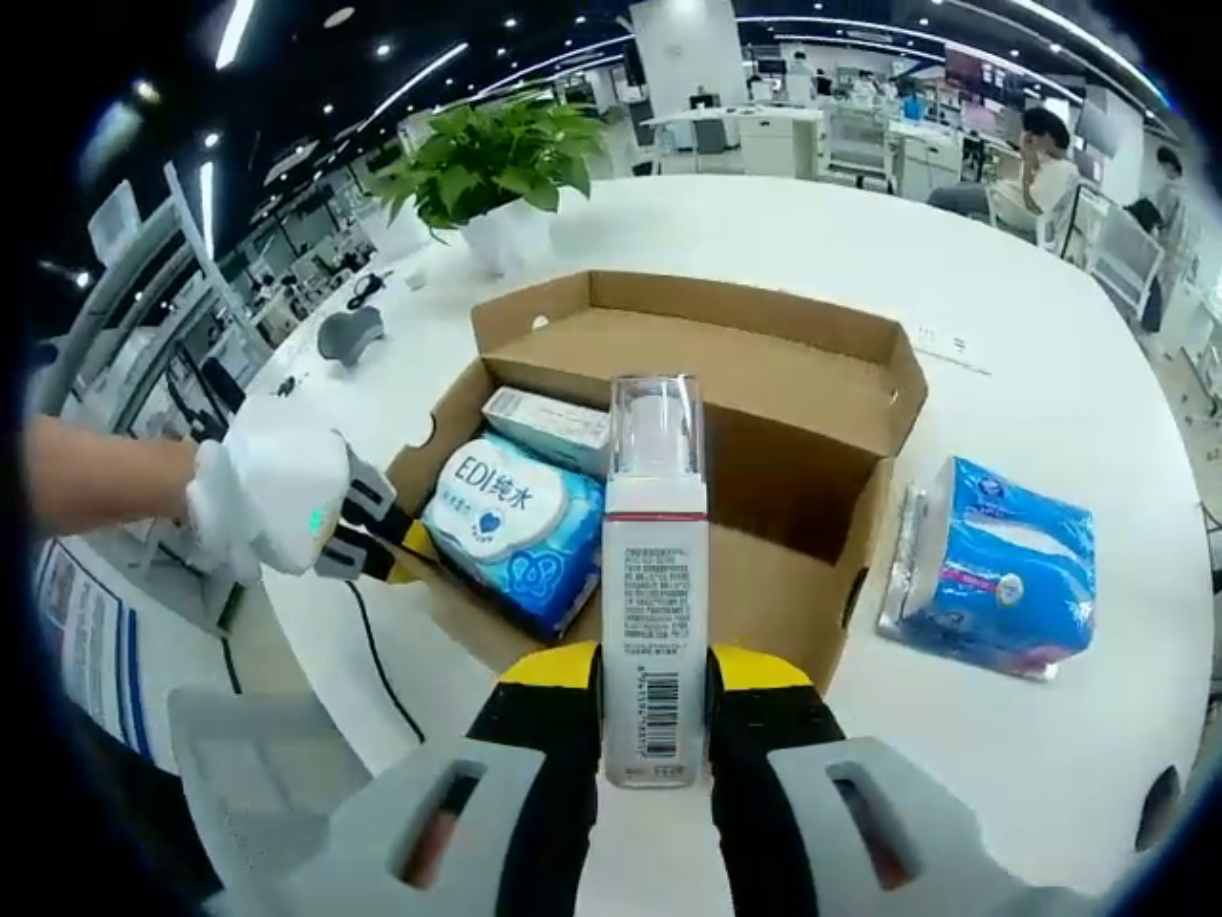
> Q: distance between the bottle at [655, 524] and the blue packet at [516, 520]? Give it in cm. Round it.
around 15 centimetres
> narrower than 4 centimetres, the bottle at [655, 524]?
yes
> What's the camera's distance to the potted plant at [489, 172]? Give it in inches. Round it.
around 17 inches
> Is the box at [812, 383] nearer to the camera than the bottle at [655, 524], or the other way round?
the bottle
